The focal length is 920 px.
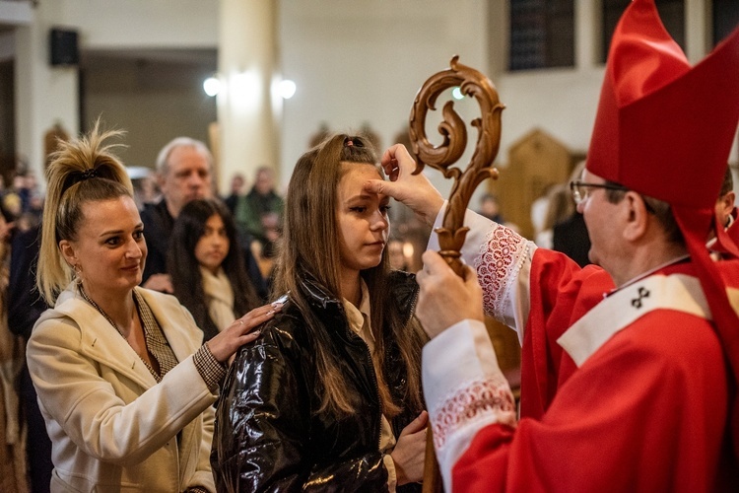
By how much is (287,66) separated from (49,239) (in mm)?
11812

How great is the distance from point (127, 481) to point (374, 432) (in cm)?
77

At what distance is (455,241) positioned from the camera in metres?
1.81

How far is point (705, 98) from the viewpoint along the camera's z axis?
1.60 m

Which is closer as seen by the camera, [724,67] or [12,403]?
[724,67]

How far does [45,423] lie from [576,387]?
5.60 ft

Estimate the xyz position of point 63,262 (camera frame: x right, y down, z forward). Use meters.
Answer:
(-0.91, 0.05, 2.75)

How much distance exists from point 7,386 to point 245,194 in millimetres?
7718

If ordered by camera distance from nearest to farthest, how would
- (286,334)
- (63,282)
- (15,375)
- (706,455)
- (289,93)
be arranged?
1. (706,455)
2. (286,334)
3. (63,282)
4. (15,375)
5. (289,93)

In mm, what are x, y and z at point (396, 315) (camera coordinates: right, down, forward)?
(70, 176, 2377)

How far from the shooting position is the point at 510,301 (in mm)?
2402

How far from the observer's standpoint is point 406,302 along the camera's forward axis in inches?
94.8

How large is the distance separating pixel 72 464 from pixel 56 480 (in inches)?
3.3

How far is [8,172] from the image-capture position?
51.1 ft

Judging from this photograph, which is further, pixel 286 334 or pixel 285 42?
pixel 285 42

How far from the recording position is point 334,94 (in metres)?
14.1

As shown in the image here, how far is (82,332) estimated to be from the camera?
248 centimetres

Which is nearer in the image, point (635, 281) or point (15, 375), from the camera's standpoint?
point (635, 281)

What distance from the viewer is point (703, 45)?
12.5m

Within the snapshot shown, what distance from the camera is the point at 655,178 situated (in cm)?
163

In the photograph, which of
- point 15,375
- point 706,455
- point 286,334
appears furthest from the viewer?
point 15,375

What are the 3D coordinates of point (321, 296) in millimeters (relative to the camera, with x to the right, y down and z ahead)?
(-110, 114, 2123)

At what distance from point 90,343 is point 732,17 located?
11.7 m
